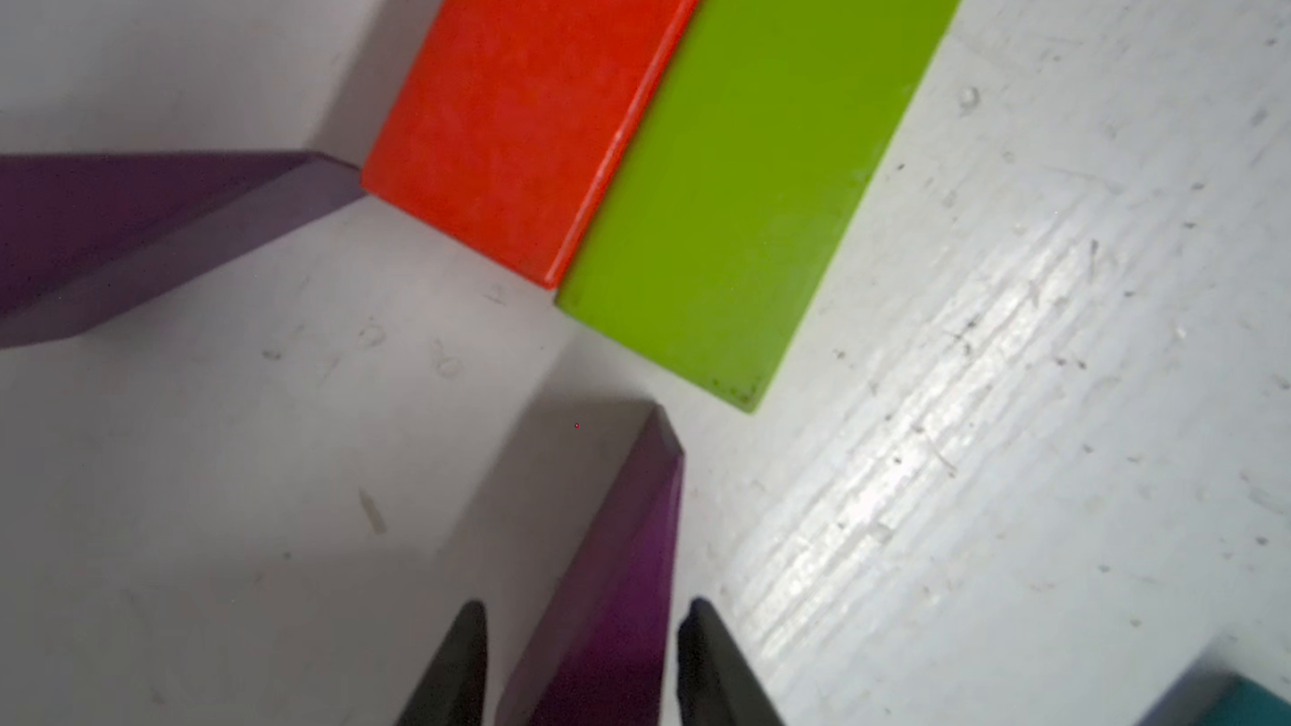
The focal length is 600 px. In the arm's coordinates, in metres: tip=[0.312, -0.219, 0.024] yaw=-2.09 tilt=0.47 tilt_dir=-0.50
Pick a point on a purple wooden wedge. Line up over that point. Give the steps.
Purple wooden wedge: at (30, 246)
Going straight down, the gripper lands at: (584, 625)
Gap right in the image ~ -0.073 m
Gap up in the image ~ 0.055 m
Image right, in the arm's axes = (cos(yaw), sin(yaw)) = (cos(-2.09), sin(-2.09)) = (-0.496, -0.868)
Image up, in the arm's axes = (-sin(yaw), cos(yaw)) = (0.868, -0.496)
Move = gap right * image right + gap up * image up = -0.073 * (-0.496, -0.868) + 0.055 * (0.868, -0.496) = (0.084, 0.036) m
New position = tip + move = (0.312, -0.219) + (0.084, 0.036) = (0.396, -0.183) m
Length of the move = sqrt(0.084**2 + 0.036**2) = 0.091 m
Already lined up (within 0.02 m)? 0.091 >= 0.02, so no
